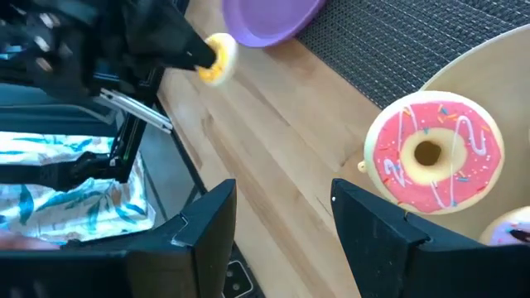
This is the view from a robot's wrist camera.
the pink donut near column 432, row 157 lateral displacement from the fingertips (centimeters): right: 10.2
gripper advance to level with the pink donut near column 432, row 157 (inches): 2.7
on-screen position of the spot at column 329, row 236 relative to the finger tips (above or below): below
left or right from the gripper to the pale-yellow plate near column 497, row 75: right
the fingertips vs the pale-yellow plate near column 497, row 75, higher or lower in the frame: lower
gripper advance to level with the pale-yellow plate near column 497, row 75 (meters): 0.084
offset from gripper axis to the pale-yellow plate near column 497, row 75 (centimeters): right: 14.1, then up: 3.9
